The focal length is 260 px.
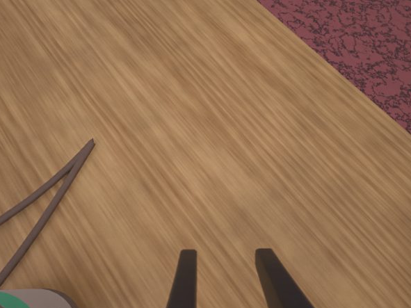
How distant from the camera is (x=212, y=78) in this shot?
1.011ft

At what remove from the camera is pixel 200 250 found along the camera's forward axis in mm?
222

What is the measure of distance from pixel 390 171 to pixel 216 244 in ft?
0.690

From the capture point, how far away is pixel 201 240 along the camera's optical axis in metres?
0.226

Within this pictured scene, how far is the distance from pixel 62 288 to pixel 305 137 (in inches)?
10.45

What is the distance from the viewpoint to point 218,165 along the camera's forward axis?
260mm

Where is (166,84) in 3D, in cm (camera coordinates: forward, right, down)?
(29.5, -4.4, -7.8)

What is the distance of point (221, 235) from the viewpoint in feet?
0.755

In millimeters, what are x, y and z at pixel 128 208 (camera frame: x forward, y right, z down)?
(229, -67, 47)

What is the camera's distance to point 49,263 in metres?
0.202

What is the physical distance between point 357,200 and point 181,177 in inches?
7.02

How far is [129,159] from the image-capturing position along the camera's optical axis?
0.249 metres

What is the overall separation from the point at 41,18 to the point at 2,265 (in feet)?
0.895

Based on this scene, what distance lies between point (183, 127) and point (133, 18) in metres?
0.171

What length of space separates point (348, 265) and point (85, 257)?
0.226 metres

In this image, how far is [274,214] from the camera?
9.66 inches

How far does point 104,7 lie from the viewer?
1.098ft

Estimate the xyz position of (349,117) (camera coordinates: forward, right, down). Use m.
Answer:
(0.312, 0.171, -0.043)
